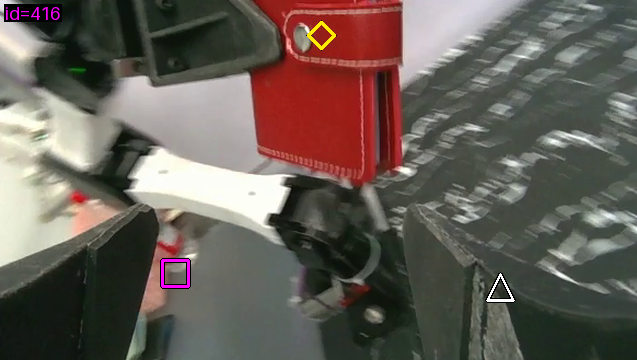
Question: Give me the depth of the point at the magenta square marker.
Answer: 83.8 centimetres

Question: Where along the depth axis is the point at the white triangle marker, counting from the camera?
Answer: 8.3 centimetres

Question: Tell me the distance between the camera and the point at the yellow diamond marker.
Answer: 15.8 centimetres

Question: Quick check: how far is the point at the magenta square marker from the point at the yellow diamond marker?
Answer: 75.7 centimetres

